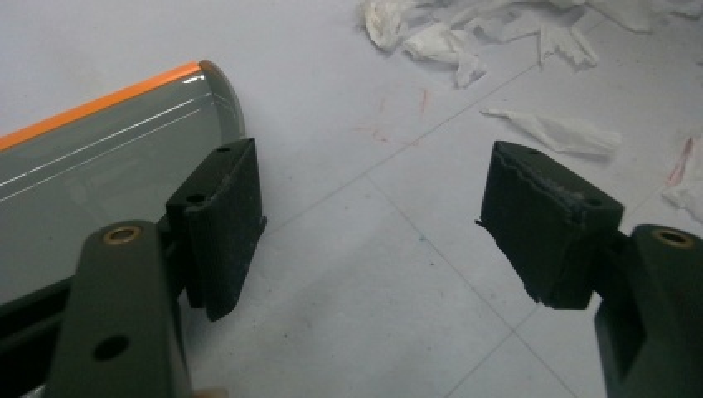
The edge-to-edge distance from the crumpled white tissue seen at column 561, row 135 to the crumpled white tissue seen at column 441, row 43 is 2.4 cm.
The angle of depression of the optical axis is 60°.
